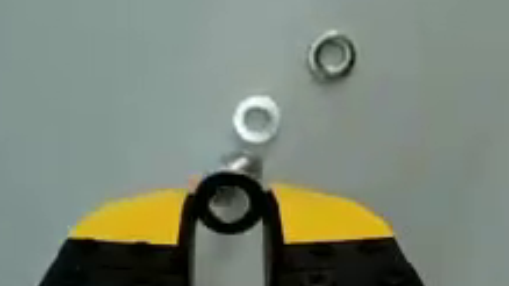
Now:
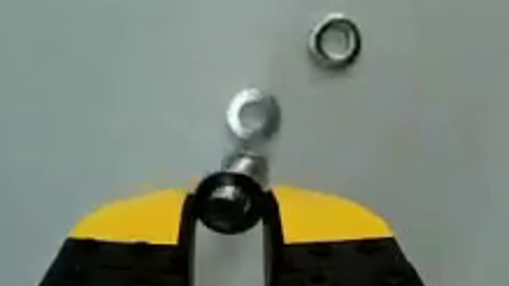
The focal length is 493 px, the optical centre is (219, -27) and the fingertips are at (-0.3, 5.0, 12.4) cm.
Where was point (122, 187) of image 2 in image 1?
[125, 188]
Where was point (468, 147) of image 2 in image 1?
[453, 159]
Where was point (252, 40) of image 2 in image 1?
[256, 55]
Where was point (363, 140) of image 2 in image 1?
[356, 148]
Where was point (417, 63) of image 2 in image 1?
[410, 81]
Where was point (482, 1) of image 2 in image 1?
[468, 24]
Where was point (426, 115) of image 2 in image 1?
[415, 127]
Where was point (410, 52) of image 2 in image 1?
[403, 70]
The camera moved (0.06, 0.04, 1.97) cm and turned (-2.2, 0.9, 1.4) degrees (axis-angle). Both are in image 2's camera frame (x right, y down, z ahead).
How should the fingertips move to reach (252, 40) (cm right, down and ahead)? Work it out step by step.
Same point in image 1: (256, 55)
Lens distortion: small
Corrected for the turn = (256, 55) rotated by (2.2, -0.9, -1.4) degrees = (250, 35)
Parallax in y = 35 - 40 = -5 px, too small to triangulate
Depth by eye ≈ 18.2 cm
Right of the camera = (x - centre x) · depth / focal length = (252 - 219) · 18.2 / 493 = 1.2 cm
Down from the camera = (y - centre y) · depth / focal length = (40 - (-27)) · 18.2 / 493 = 2.5 cm
Offset = (right, down, depth) - fingertips = (1.2, 2.5, 18.2) - (-0.3, 5.0, 12.4) = (1.5, -2.5, 5.8) cm
Is that point where the fingertips would close? no
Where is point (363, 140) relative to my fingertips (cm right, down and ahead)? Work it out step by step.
Same point in image 1: (356, 148)
Lens distortion: too large to triangulate
Depth by eye ≈ 16.8 cm
Right of the camera ≈ 5.3 cm
Down from the camera ≈ 6.1 cm
Offset = (right, down, depth) - fingertips = (5.3, 6.1, 16.8) - (-0.3, 5.0, 12.4) = (5.6, 1.1, 4.4) cm
Is that point where the fingertips would close? no
